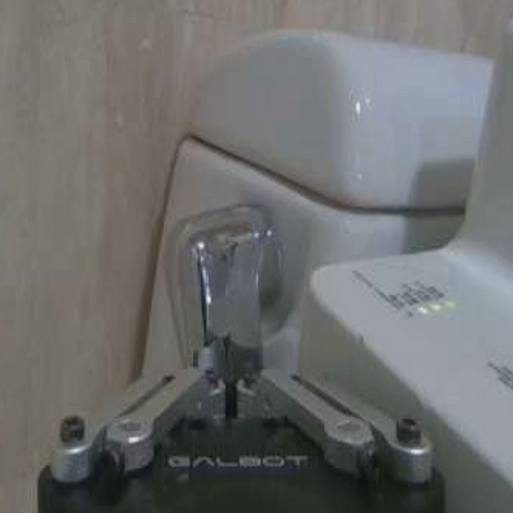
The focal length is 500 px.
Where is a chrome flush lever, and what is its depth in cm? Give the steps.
Location: (226, 254)
Edge pixels: (170, 294), (275, 294)
Span in pixels = 275 - 170 = 105 px
True span: about 5.2 cm
Distance from the camera = focal length * true span / span in pixels = 500 * 5.2 / 105 = 24.8 cm
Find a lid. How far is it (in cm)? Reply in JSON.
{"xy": [366, 122], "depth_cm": 23.7}
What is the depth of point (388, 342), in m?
0.155
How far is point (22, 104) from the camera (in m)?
0.318
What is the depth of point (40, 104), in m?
0.323
